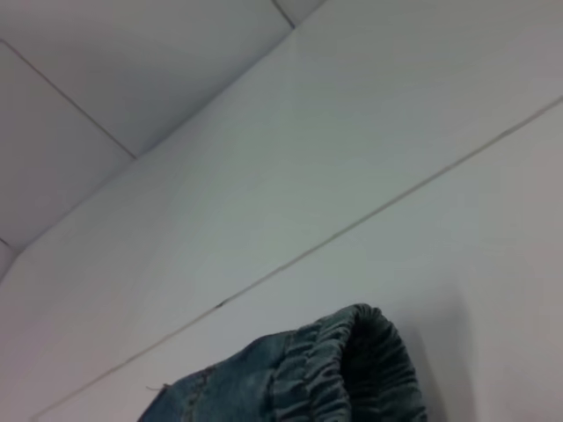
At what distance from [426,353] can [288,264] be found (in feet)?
0.535

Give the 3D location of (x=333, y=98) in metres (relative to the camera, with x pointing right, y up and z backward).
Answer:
(0.051, 0.123, -0.577)

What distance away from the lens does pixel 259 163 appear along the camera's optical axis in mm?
594

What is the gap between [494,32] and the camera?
44.0 cm

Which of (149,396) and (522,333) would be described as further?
(149,396)

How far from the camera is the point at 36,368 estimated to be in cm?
62.7

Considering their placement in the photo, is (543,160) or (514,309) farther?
(543,160)

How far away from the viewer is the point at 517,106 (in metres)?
0.354

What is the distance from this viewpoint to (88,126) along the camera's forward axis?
968 millimetres

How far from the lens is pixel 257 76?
840 mm

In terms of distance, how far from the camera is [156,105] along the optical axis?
36.87 inches

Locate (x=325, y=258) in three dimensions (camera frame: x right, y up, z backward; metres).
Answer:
(0.028, -0.033, -0.384)

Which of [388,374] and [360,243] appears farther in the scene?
[360,243]

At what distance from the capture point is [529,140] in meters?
0.324

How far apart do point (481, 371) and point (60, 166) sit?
3.116 feet

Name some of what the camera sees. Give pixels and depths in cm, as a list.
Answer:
- gathered waistband (353, 370): 25.2 cm

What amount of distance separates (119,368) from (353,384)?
30.5 cm

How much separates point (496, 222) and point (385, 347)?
0.331 ft
